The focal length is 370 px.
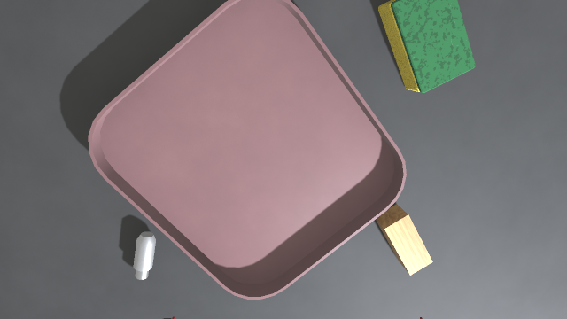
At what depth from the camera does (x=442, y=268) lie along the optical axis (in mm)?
461

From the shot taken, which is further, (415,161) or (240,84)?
(415,161)

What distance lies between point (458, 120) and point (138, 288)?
0.403 m

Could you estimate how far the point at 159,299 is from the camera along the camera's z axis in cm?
41.7

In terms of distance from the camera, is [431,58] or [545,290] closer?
[431,58]

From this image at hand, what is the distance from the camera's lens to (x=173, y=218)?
38.8cm

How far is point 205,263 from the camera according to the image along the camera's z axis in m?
0.393

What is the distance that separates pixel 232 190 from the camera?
0.388 m

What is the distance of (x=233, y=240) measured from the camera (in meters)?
0.405

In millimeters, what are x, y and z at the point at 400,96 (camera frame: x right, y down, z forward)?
(124, -67, 387)

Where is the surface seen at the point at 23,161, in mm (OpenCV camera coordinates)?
(-251, 2, 353)

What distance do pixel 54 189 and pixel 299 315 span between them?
31.0 cm

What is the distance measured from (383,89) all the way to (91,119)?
29.2 cm

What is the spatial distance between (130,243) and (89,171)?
8.8 centimetres

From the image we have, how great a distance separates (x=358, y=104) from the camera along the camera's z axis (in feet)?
1.241

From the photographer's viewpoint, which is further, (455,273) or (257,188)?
(455,273)

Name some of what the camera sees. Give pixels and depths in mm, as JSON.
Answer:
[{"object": "sponge", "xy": [427, 41], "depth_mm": 337}, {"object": "block", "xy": [404, 239], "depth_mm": 405}, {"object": "plug", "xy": [144, 254], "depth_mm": 378}, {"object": "tray", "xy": [250, 148], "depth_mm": 377}]

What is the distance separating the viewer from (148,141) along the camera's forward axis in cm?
36.1
